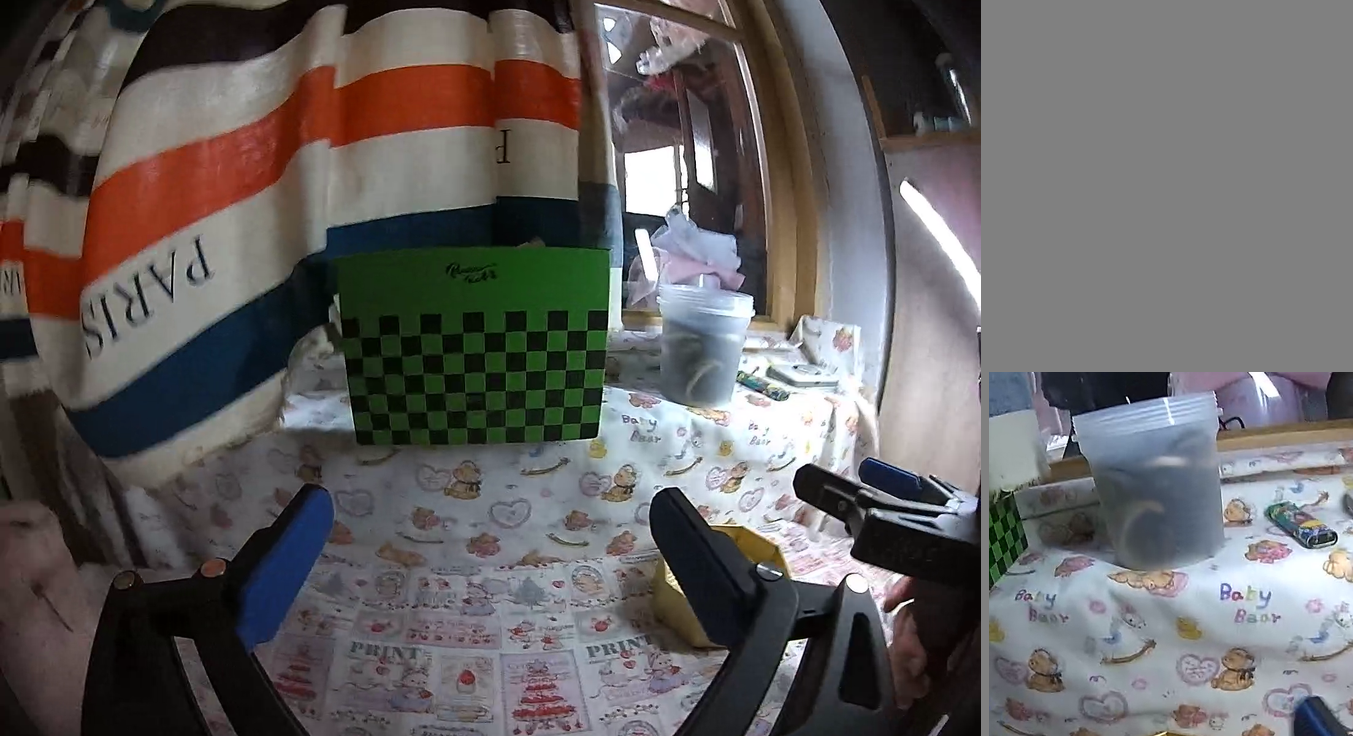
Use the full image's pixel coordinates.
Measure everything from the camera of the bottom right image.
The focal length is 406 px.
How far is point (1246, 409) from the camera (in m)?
0.370
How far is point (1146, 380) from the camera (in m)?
0.472
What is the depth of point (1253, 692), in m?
0.265
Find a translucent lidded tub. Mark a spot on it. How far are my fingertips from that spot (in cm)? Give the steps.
Where the fingertips would meet: at (1139, 697), depth: about 12.9 cm
Translucent lidded tub: at (1156, 484), depth: about 23.1 cm
Forward = object depth - fingertip depth = 23.1 - 12.9 = 10.2 cm
Right of the fingertips: about 1.1 cm
Down from the fingertips: about -9.5 cm
Total distance = sqrt(forward^2 + right^2 + down^2) = sqrt(10.2^2 + 1.1^2 + (-9.5)^2) = 14.0 cm
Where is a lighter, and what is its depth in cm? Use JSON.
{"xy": [1301, 527], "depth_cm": 24.9}
